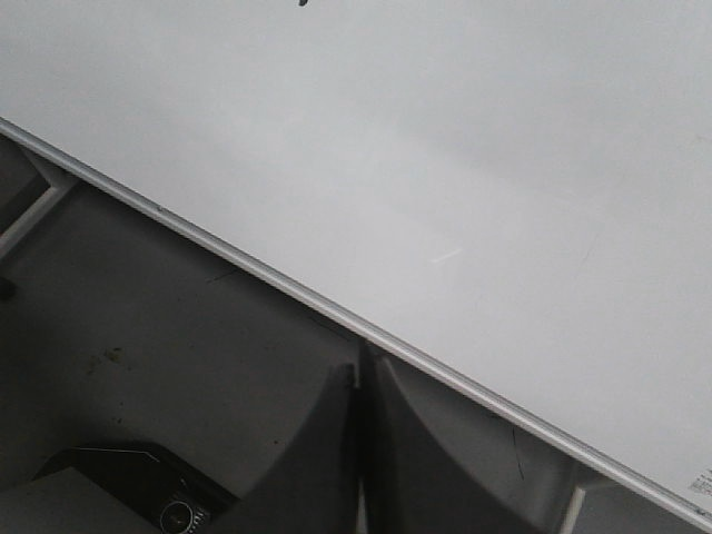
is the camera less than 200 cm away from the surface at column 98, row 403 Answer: yep
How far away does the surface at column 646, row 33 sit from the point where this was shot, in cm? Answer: The surface at column 646, row 33 sits about 30.2 cm away.
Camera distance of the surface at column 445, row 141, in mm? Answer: The depth is 379 mm.
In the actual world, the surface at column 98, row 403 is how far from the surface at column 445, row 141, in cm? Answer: Around 92.8 cm.
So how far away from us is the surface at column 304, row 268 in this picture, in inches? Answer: Looks like 18.8 in.
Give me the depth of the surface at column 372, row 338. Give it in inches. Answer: Approximately 18.6 in.
